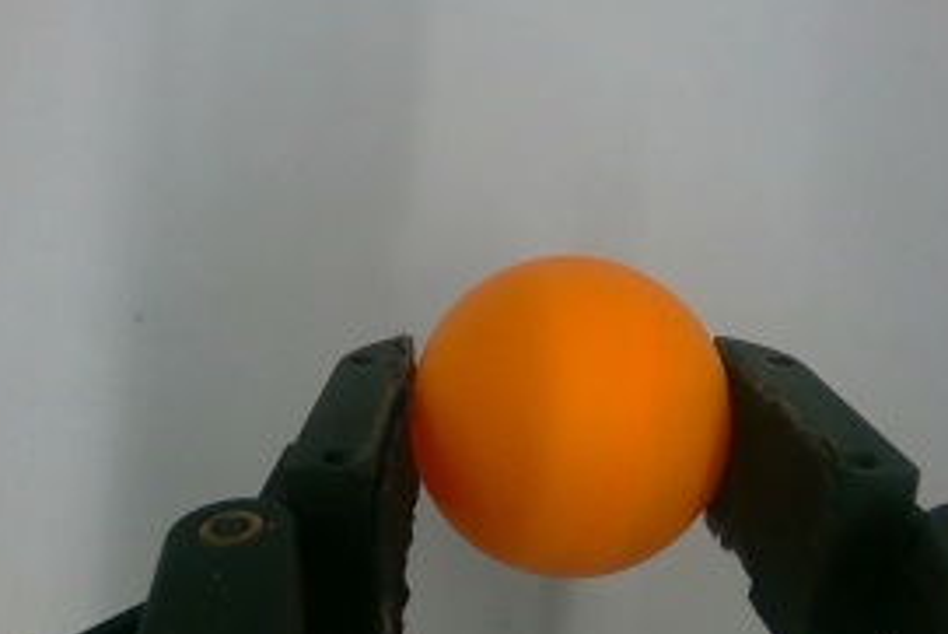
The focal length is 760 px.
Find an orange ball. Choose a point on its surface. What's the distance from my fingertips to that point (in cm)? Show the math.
Where the fingertips would meet: at (561, 401), depth ≈ 11.4 cm
Orange ball: at (571, 390), depth ≈ 7.1 cm
Forward = object depth - fingertip depth = 7.1 - 11.4 = -4.3 cm
Right of the fingertips ≈ -0.3 cm
Down from the fingertips ≈ -0.4 cm
Straight-line distance = √(forward² + right² + down²) = √((-4.3)² + (-0.3)² + (-0.4)²) = 4.3 cm
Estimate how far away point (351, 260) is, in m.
0.168
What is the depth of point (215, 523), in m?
0.067
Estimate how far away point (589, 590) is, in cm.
16.1
